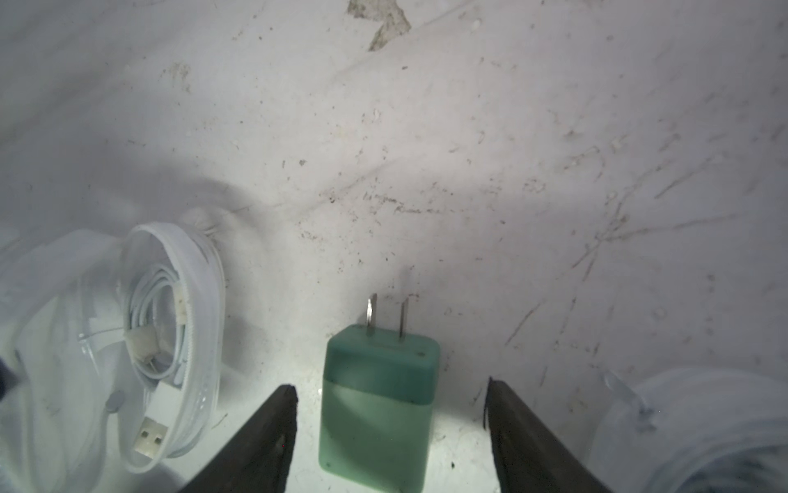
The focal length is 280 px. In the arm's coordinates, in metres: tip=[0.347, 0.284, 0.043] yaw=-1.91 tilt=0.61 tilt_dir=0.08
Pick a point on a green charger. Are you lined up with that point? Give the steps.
Green charger: at (379, 401)
Going straight down, the gripper lands at: (392, 395)
Gap right in the picture ≈ -0.006 m
Gap up in the picture ≈ -0.002 m
Picture right, in the arm's axes = (cos(yaw), sin(yaw)) = (cos(-1.91), sin(-1.91)) = (-0.333, -0.943)
Picture up, in the arm's axes = (-sin(yaw), cos(yaw)) = (0.943, -0.333)
Move = gap right × picture right + gap up × picture up = -0.006 × (-0.333, -0.943) + (-0.002) × (0.943, -0.333) = (0.000, 0.006) m
Target = tip + move = (0.347, 0.284) + (0.000, 0.006) = (0.347, 0.290) m
Distance to move = √(0.000² + 0.006²) = 0.006 m
Lined up (within 0.02 m)? 0.006 < 0.02, so yes
